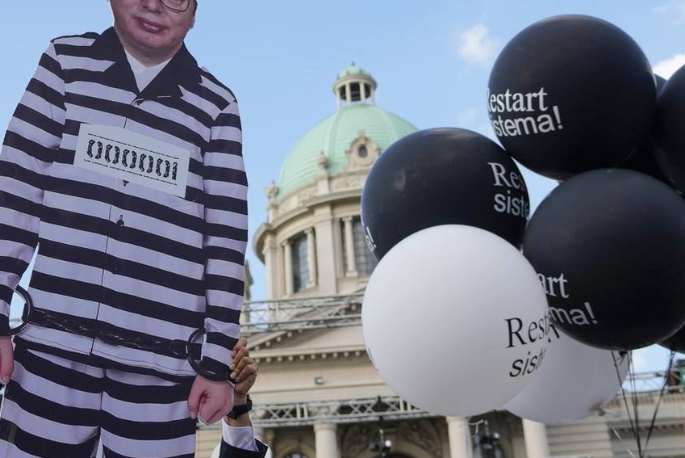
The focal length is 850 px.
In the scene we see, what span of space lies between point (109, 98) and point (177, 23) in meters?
0.58

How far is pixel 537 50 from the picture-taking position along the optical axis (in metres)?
5.24

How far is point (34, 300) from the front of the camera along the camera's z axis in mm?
3708

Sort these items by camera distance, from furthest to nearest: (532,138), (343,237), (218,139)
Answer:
(343,237) > (532,138) > (218,139)

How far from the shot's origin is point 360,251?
4212 centimetres

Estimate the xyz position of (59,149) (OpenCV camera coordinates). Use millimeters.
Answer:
(-1282, -359, 3933)

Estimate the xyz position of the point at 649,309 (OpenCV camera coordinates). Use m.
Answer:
(1.73, 0.45, 4.70)

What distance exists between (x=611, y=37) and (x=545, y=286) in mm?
1624

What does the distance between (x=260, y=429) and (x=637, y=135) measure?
27.2 metres

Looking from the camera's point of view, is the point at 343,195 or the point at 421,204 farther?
the point at 343,195

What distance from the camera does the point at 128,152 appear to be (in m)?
4.02

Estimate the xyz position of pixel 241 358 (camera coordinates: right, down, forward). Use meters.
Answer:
(-0.39, 0.50, 3.34)

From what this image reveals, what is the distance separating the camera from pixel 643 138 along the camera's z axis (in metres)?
5.40

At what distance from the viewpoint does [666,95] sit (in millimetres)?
5339

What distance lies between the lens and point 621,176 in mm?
4922

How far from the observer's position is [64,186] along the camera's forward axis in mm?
3885

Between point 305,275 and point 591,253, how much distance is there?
131 ft

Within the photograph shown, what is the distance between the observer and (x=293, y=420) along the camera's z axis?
90.9 ft

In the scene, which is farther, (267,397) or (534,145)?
(267,397)

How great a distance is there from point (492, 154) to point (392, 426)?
28.8 m

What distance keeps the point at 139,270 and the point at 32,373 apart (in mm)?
626

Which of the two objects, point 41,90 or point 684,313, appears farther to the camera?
point 684,313

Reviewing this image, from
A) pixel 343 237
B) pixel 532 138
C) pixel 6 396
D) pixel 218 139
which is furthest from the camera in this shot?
pixel 343 237
